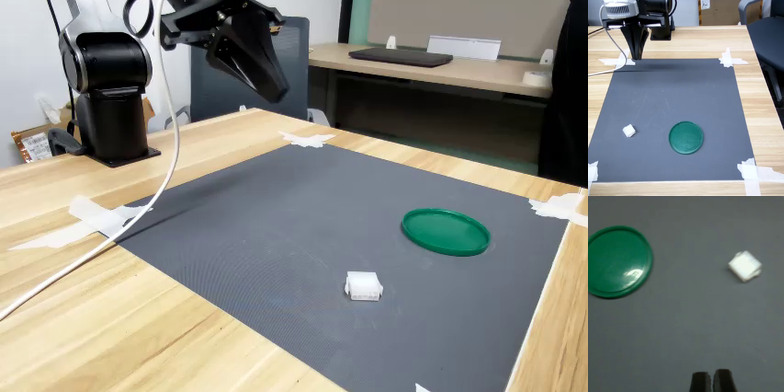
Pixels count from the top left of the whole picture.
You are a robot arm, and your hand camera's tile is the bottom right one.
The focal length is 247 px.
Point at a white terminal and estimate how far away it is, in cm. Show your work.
Pixel: (744, 266)
Endpoints: (736, 275), (754, 257)
Size in the image = sqrt((754 - 736)^2 + (275 - 257)^2) = 25 px
Physical size: about 2.7 cm
Depth = focal length * physical size / size in the image = 247 * 2.7 / 25 = 26.7 cm
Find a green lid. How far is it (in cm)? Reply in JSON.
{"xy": [614, 261], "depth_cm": 28.8}
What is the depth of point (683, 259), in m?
0.285
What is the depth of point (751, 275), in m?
0.261
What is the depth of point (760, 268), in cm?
27.2
